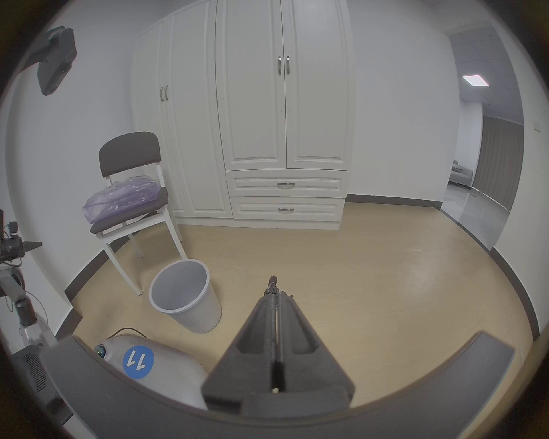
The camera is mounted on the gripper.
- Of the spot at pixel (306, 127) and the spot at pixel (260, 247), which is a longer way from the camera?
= spot at pixel (260, 247)
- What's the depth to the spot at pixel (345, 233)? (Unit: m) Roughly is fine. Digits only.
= 1.03
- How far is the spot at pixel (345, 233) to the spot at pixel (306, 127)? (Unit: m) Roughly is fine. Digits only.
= 0.76
